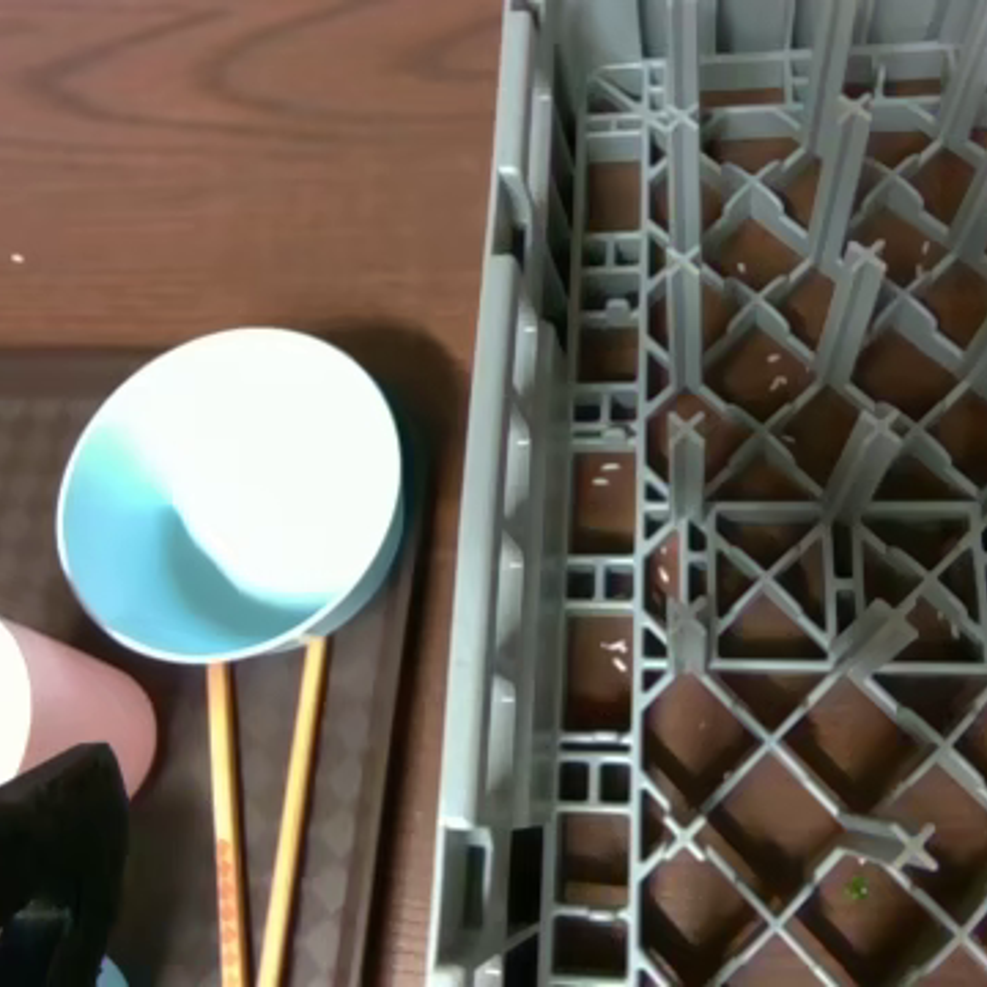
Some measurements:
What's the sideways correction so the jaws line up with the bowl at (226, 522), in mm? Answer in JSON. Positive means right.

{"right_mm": -138}

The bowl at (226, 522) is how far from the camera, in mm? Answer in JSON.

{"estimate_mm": 342}

